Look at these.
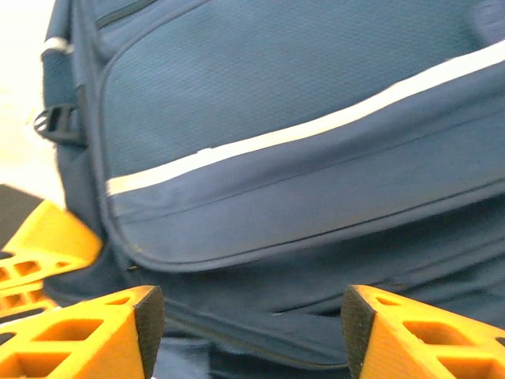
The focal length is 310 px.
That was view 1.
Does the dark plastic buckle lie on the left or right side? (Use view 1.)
left
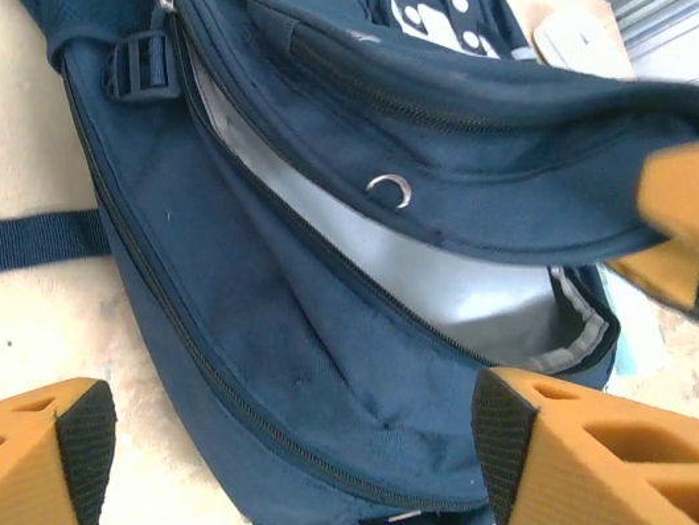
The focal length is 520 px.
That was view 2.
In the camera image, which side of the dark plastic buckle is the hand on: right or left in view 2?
right
